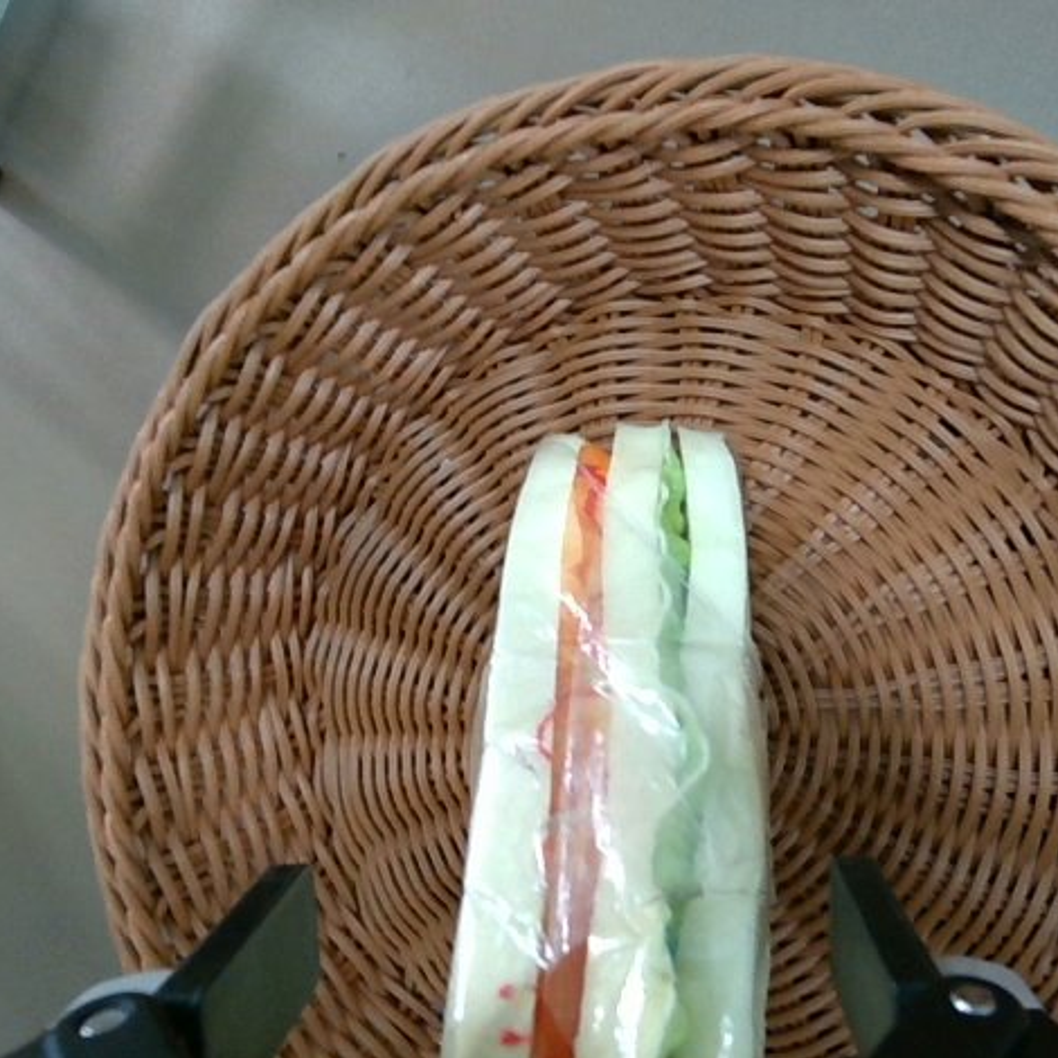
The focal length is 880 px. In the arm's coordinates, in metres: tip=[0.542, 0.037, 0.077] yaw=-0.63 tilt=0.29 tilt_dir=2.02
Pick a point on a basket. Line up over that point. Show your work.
Basket: pixel (1043, 478)
Where the gripper would land: (567, 832)
Gap right in the image: about 0.096 m
Gap up in the image: about 0.067 m
Image right, in the arm's axes = (cos(yaw), sin(yaw)) = (cos(-0.63), sin(-0.63)) = (0.808, -0.589)
Image up, in the arm's axes = (-sin(yaw), cos(yaw)) = (0.589, 0.808)
Move = gap right * image right + gap up * image up = 0.096 * (0.808, -0.589) + 0.067 * (0.589, 0.808) = (0.117, -0.002) m
Goal = tip + move = (0.542, 0.037) + (0.117, -0.002) = (0.659, 0.035) m
Distance to move = sqrt(0.117^2 + (-0.002)^2) = 0.117 m
Lined up to begin with (within 0.02 m)? 0.117 >= 0.02, so no
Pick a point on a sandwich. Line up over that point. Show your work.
Sandwich: pixel (608, 957)
Where the gripper would land: (567, 832)
Gap right in the image: about 0.018 m
Gap up in the image: about -0.006 m
Image right, in the arm's axes = (cos(yaw), sin(yaw)) = (cos(-0.63), sin(-0.63)) = (0.808, -0.589)
Image up, in the arm's axes = (-sin(yaw), cos(yaw)) = (0.589, 0.808)
Move = gap right * image right + gap up * image up = 0.018 * (0.808, -0.589) + (-0.006) * (0.589, 0.808) = (0.011, -0.015) m
Goal = tip + move = (0.542, 0.037) + (0.011, -0.015) = (0.553, 0.022) m
Distance to move = sqrt(0.011^2 + (-0.015)^2) = 0.019 m
Lined up to begin with (within 0.02 m)? 0.019 < 0.02, so yes
